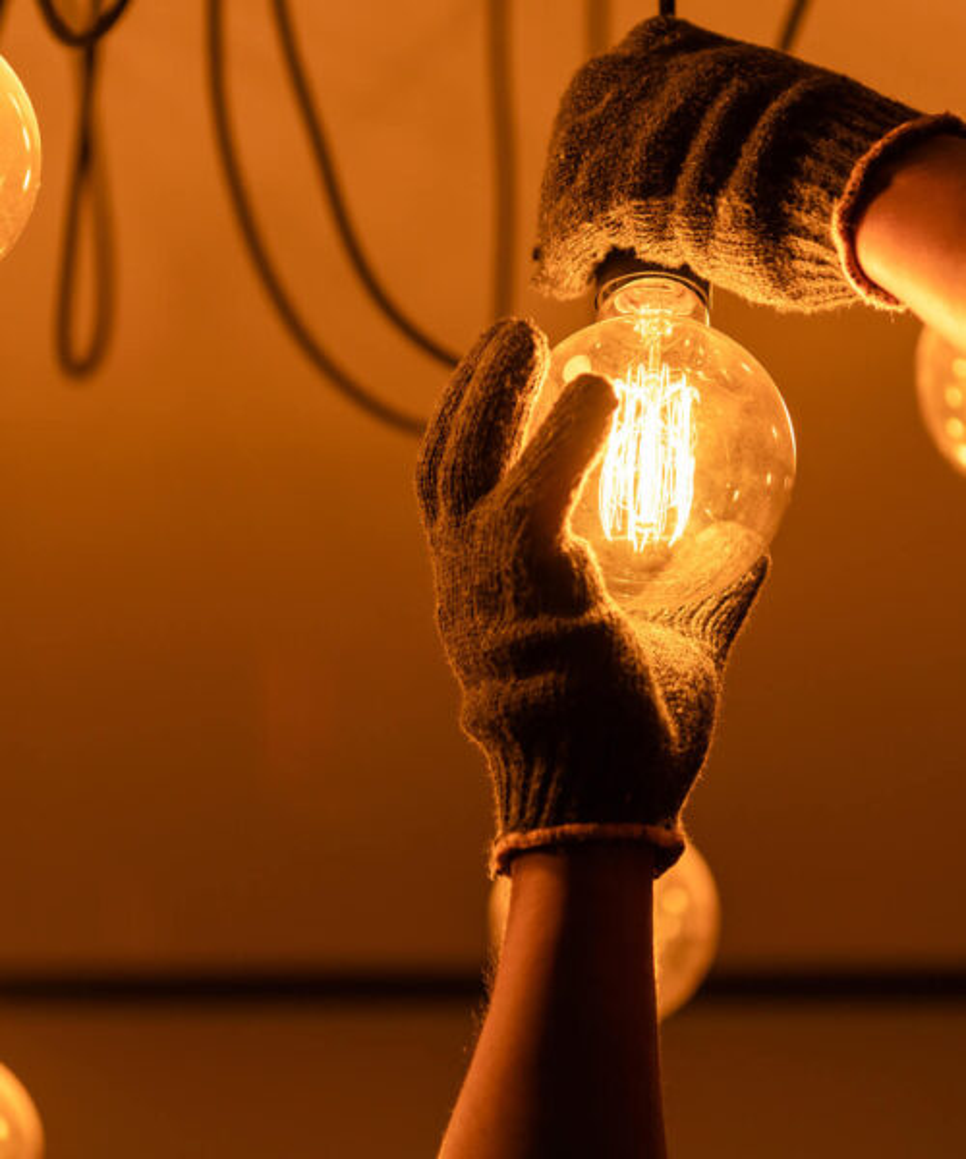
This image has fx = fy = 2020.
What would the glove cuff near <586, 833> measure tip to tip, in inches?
2.7 inches
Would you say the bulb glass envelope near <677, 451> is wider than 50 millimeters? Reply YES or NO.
YES
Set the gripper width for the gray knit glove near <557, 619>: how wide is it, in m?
0.119 meters
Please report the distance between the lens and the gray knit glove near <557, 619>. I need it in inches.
28.4 inches
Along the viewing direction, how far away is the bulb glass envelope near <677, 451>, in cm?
77.0 centimeters
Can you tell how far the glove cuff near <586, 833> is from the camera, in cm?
70.9 centimeters
